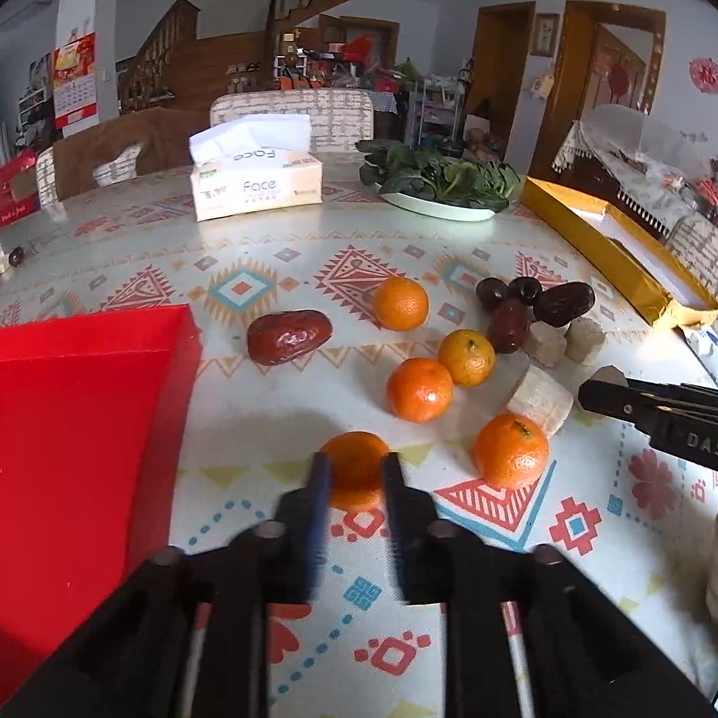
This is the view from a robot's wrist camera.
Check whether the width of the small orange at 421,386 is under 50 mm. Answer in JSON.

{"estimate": true}

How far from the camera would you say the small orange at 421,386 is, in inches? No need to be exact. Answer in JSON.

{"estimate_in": 6}

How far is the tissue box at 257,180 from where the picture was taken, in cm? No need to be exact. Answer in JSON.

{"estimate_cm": 30}

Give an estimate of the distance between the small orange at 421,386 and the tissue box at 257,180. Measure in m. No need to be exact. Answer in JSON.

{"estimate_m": 0.28}

